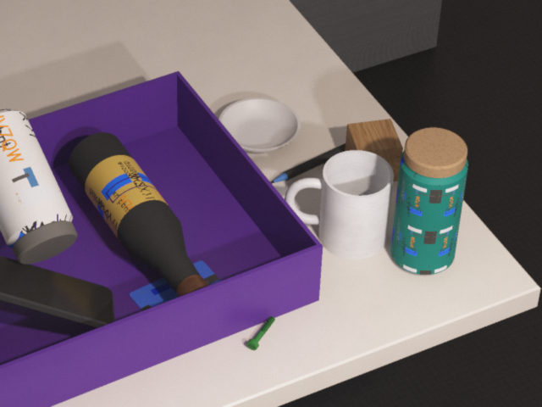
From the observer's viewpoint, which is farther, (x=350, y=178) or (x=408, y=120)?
(x=408, y=120)

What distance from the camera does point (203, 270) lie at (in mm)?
1658

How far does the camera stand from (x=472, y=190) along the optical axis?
2945 millimetres

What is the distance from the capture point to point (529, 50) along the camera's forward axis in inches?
127.73

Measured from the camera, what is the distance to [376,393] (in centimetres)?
259.6

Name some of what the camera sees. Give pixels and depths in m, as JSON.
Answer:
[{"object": "jar", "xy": [428, 201], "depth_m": 1.592}, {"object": "bottle", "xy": [134, 209], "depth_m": 1.637}]

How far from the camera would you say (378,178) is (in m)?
1.683

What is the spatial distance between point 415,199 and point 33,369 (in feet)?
1.304

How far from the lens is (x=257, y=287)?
1576mm

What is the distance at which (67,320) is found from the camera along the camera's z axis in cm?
160.5

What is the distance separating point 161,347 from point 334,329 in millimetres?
173

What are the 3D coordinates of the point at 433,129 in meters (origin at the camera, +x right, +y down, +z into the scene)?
(0.156, -0.071, 1.606)

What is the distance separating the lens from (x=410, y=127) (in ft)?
10.054

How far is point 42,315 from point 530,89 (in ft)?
5.687

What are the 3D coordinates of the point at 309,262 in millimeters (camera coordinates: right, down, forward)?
(37, 56, 1592)

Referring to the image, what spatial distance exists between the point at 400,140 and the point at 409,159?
0.240 meters

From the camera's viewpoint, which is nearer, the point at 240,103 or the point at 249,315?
the point at 249,315

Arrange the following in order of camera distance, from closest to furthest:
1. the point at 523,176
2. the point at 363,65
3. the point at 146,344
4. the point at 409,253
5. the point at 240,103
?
the point at 146,344 → the point at 409,253 → the point at 240,103 → the point at 523,176 → the point at 363,65
